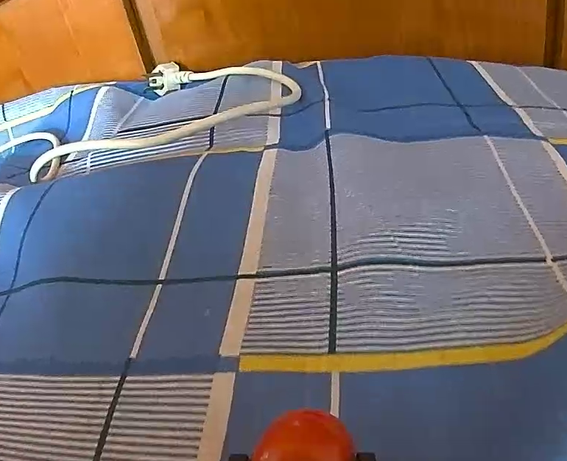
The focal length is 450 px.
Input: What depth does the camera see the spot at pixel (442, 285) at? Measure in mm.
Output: 168 millimeters.
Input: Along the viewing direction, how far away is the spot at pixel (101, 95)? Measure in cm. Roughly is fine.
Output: 39 centimeters.
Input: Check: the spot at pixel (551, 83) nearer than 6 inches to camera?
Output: No.
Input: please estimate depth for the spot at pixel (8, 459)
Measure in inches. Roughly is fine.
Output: 5 inches.
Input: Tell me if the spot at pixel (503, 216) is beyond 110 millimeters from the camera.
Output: Yes.
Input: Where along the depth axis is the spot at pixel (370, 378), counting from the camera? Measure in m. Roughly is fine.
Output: 0.14 meters.
